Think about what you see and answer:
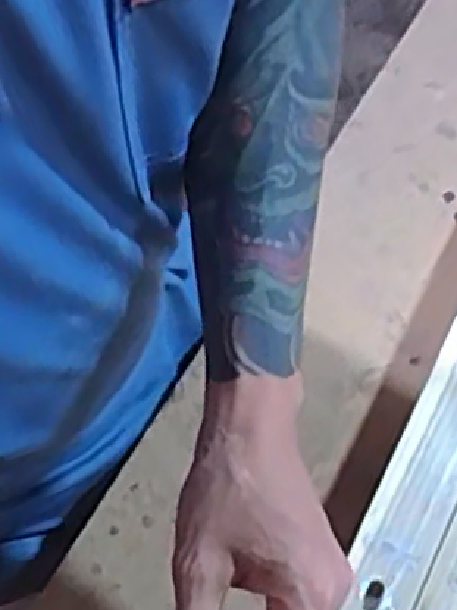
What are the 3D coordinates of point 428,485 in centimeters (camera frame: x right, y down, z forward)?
(11.7, 10.5, 51.4)

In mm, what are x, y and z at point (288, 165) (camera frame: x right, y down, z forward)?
(27, -58, 409)

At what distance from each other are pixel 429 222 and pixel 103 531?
316 millimetres

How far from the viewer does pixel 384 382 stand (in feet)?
1.950

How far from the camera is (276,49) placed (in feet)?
1.326

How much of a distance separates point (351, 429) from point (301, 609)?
23.9cm

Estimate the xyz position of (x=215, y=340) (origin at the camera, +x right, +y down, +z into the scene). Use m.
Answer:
(-0.006, 0.017, 0.412)

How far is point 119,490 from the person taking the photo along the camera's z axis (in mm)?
558

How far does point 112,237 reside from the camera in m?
0.393

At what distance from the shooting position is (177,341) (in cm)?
60.3

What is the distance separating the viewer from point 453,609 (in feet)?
1.558

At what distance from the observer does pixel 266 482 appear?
37.8 cm

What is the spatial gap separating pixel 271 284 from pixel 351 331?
0.225 m

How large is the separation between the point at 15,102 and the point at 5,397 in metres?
0.151

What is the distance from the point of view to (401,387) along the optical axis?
59.2 centimetres

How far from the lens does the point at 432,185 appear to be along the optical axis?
0.669 metres
